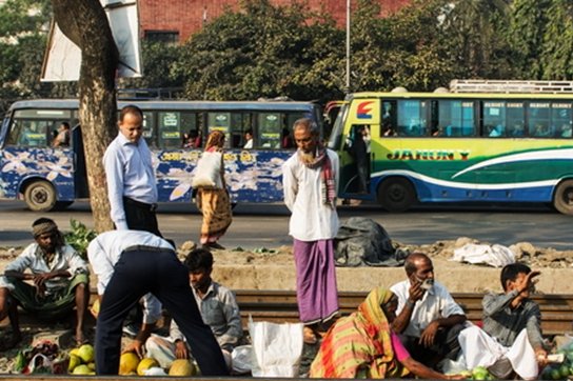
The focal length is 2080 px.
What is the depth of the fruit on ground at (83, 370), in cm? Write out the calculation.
Endpoints: (71, 371), (94, 372)
Actual size ≈ 15.2 cm
Size in the image = √((94 − 71)² + (372 − 371)²) = 23 px
Depth = focal length × actual size / size in the image = 2080 × 15.2 / 23 = 1374.6 cm
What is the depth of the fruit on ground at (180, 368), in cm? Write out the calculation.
Endpoints: (168, 369), (195, 370)
Actual size ≈ 16.7 cm
Size in the image = √((195 − 168)² + (370 − 369)²) = 27 px
Depth = focal length × actual size / size in the image = 2080 × 16.7 / 27 = 1286.5 cm
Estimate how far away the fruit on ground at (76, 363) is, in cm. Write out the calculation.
Endpoints: (72, 352), (71, 372)
Actual size ≈ 13.2 cm
Size in the image = √((72 − 71)² + (372 − 352)²) = 20 px
Depth = focal length × actual size / size in the image = 2080 × 13.2 / 20 = 1372.8 cm
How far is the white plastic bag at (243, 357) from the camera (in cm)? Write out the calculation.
Endpoints: (242, 345), (242, 374)
Actual size ≈ 19.1 cm
Size in the image = 374 − 345 = 29 px
Depth = focal length × actual size / size in the image = 2080 × 19.1 / 29 = 1369.9 cm
